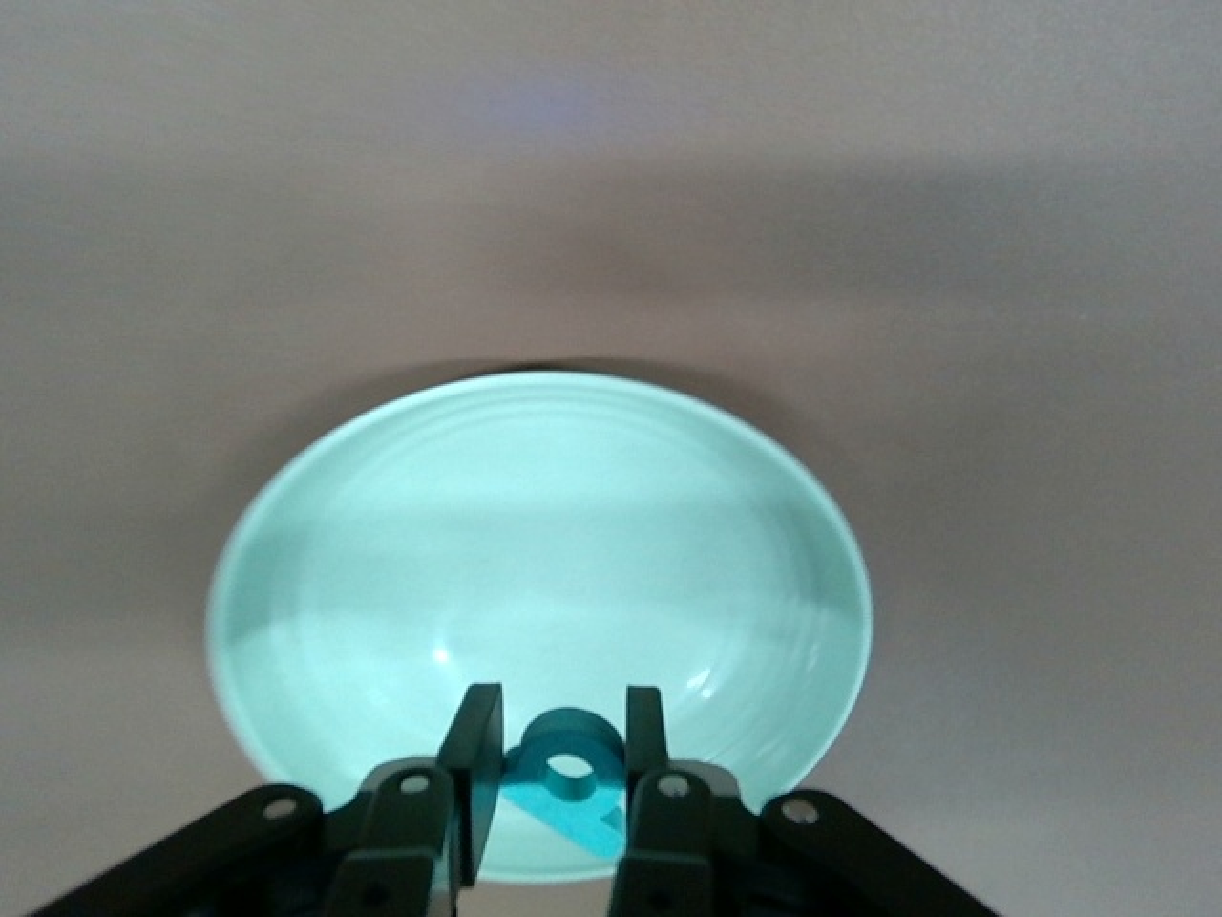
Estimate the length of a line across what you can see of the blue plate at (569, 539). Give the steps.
Actual size ≈ 18.7 cm
Edges: (212, 589), (867, 589)
Size in the image = 867 − 212 = 655 px
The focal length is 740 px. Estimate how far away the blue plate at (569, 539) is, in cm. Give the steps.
Depth = focal length × actual size / size in the image = 740 × 18.7 / 655 = 21.1 cm
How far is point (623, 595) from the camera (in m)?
0.240
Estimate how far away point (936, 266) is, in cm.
20.3
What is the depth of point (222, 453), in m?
0.214
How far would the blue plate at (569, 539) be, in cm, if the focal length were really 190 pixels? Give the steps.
Depth = focal length × actual size / size in the image = 190 × 18.7 / 655 = 5.4 cm
